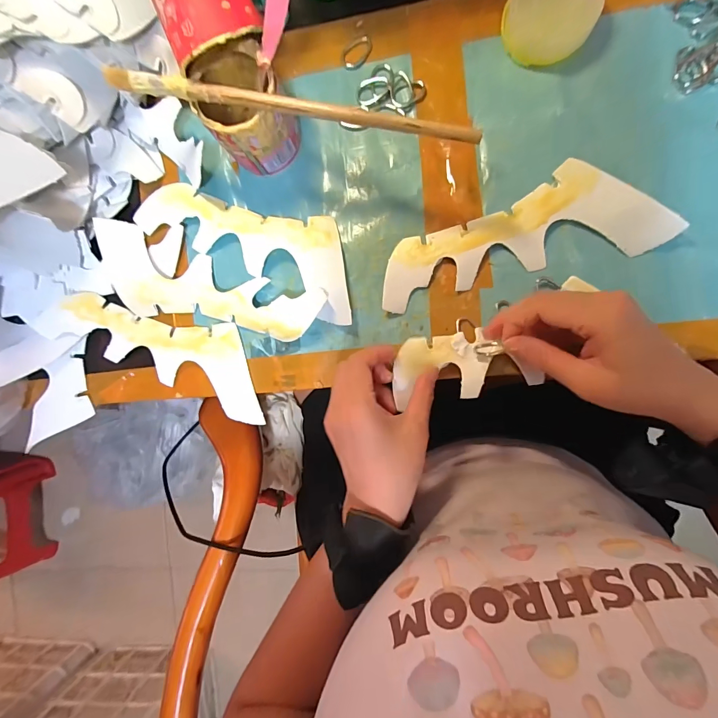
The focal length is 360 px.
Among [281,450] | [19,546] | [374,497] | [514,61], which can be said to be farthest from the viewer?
[19,546]

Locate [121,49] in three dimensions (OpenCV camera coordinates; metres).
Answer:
(-0.180, -0.235, 0.274)

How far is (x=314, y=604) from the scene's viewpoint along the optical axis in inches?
11.34

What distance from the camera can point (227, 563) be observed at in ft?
1.300

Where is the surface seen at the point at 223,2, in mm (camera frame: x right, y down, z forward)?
(-83, -219, 222)

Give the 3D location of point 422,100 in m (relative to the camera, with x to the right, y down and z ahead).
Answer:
(0.054, -0.218, 0.306)

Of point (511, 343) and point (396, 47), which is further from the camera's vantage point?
point (396, 47)

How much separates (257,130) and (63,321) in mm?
256

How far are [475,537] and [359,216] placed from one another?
26.7cm

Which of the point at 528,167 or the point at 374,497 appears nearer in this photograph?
the point at 374,497

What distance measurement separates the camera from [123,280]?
33.2 centimetres

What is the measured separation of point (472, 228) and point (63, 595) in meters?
1.740

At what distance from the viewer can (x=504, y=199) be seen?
30.0cm

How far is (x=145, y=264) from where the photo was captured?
0.335 metres

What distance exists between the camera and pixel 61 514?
4.066 feet

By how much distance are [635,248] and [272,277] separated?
30.1 centimetres

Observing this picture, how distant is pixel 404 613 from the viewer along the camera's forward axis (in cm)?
20.3

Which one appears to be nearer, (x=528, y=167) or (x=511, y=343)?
(x=511, y=343)

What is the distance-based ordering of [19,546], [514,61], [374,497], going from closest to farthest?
1. [374,497]
2. [514,61]
3. [19,546]

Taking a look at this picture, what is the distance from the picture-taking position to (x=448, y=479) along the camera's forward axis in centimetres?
35.3

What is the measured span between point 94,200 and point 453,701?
44.9cm

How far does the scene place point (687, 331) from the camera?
285mm

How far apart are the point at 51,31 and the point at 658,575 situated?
49.1cm
